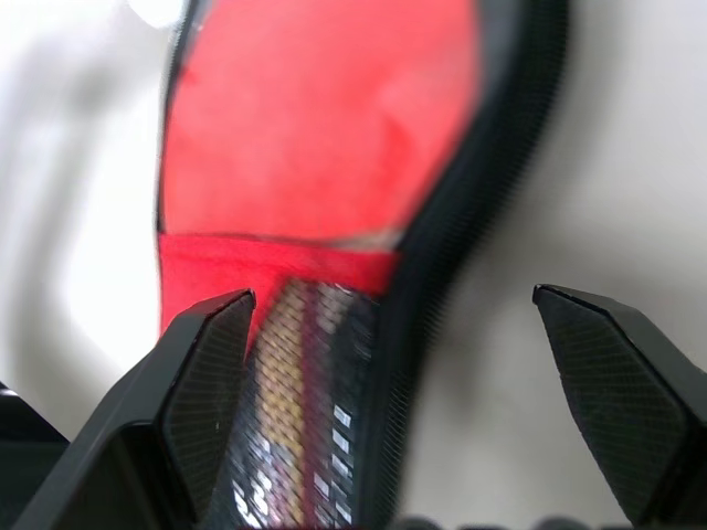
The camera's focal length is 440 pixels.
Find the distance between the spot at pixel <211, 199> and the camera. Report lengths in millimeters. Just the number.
177
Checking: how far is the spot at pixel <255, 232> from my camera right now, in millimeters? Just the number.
155
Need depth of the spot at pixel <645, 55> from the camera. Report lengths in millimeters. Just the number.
114
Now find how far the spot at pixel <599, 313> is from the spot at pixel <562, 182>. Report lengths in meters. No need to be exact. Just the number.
0.05
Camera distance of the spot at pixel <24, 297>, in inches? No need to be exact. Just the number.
12
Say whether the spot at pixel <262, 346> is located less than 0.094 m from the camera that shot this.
nope
